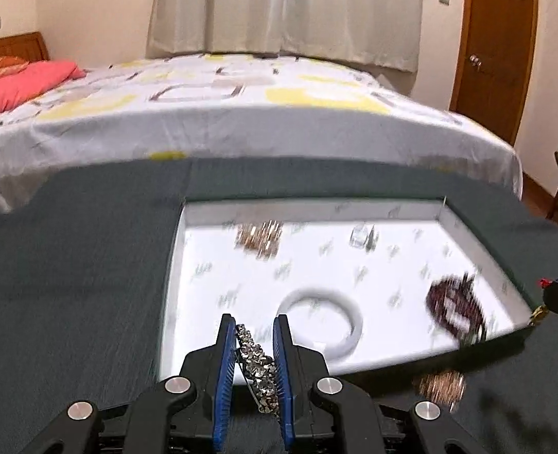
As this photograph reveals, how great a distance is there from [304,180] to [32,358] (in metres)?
0.433

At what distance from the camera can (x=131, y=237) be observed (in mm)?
321

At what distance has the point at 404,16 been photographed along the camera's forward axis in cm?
158.6

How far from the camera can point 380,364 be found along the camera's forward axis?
177 millimetres

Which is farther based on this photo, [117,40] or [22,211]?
[117,40]

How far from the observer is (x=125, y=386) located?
0.597ft

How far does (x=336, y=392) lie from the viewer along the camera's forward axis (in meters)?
0.074

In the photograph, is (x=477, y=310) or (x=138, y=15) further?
(x=138, y=15)

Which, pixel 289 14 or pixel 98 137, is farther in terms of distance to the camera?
pixel 289 14

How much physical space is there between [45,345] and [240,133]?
48.0cm

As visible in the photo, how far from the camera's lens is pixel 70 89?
0.949 meters

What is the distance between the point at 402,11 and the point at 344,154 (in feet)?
5.595

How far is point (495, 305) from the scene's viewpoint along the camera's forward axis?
0.270 meters

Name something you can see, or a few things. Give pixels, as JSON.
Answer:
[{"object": "rhinestone strand", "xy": [258, 368]}]

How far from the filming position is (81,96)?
30.92 inches

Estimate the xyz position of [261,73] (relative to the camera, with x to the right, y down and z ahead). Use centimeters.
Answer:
(-5.3, -53.0, 100.9)

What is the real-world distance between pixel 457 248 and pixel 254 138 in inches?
15.68

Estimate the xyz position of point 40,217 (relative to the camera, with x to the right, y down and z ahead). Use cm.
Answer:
(-31.9, -1.9, 34.0)
